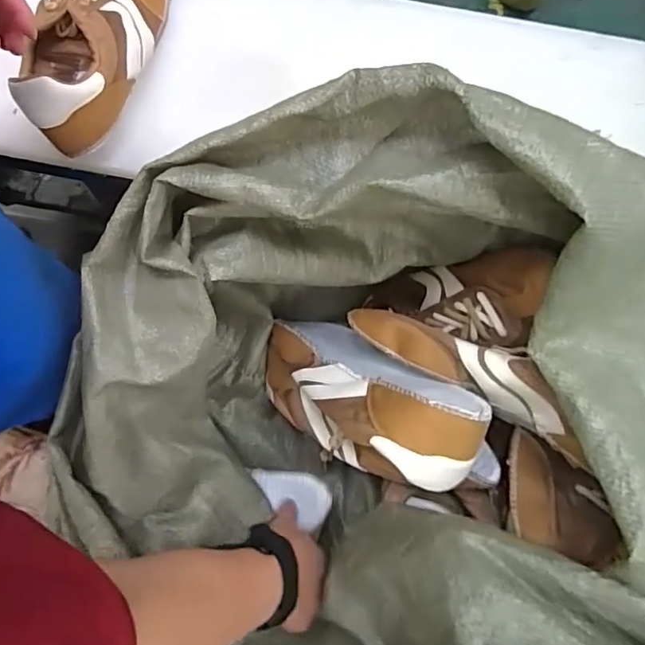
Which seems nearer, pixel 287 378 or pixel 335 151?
pixel 335 151

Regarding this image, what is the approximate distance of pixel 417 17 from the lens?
53.7 centimetres

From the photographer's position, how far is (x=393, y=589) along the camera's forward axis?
1.539 feet

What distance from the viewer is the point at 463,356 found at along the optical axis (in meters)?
0.478

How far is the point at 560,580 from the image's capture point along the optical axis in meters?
0.416

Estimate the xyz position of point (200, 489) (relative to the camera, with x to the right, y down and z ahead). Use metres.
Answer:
(-0.127, 0.159, 0.543)

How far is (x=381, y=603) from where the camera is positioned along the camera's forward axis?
0.491 meters

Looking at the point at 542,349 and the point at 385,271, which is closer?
the point at 542,349

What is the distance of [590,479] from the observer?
0.550 meters

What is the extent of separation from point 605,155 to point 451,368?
0.687 ft

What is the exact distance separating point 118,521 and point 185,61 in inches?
17.82

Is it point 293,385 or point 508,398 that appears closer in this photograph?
point 508,398

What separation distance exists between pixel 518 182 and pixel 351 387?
227 millimetres

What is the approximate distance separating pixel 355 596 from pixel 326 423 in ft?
0.465

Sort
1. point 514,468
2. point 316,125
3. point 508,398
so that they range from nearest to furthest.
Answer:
point 316,125
point 508,398
point 514,468

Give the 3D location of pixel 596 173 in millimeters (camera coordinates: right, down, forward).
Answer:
(154, -92, 333)

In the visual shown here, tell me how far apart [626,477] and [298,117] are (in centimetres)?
31.4

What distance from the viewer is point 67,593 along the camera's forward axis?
243mm

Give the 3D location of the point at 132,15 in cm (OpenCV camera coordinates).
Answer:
(-18.0, -29.5, 43.2)

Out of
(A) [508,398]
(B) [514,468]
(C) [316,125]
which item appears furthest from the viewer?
(B) [514,468]

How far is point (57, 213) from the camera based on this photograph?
41.58 inches

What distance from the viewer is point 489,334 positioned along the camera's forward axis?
1.708 ft

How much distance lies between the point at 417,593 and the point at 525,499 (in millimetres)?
160
